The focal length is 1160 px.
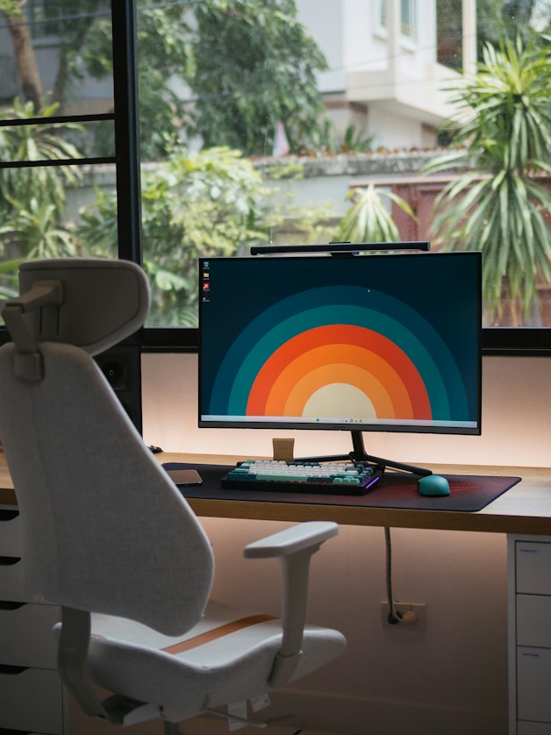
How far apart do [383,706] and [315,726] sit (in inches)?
8.4

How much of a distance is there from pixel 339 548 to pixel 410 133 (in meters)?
1.33

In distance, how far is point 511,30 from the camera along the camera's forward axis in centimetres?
338

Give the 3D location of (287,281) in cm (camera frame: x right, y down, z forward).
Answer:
(3, -21, 283)

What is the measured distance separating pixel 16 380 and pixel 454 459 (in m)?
1.41

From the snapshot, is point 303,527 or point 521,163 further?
point 521,163

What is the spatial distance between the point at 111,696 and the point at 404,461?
3.84 feet

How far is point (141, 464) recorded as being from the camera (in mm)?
1875

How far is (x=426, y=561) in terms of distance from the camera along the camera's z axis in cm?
304

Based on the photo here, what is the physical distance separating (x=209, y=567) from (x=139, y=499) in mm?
159

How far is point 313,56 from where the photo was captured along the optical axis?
406 centimetres

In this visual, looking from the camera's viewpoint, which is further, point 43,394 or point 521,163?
point 521,163

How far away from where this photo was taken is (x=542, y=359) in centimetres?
292

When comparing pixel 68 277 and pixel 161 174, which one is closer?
pixel 68 277

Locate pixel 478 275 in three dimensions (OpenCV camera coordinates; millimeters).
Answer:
(462, -208, 2636)

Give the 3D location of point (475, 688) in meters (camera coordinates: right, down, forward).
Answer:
(0.52, 0.83, 2.98)

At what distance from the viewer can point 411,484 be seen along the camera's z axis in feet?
8.58

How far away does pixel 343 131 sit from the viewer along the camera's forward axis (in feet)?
12.8

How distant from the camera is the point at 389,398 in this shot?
2735mm

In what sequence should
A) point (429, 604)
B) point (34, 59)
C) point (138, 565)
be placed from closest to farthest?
point (138, 565), point (429, 604), point (34, 59)

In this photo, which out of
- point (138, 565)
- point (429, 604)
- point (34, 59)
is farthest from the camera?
point (34, 59)

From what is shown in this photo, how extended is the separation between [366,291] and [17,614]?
1.11 meters

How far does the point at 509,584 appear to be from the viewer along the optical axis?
2.31 meters
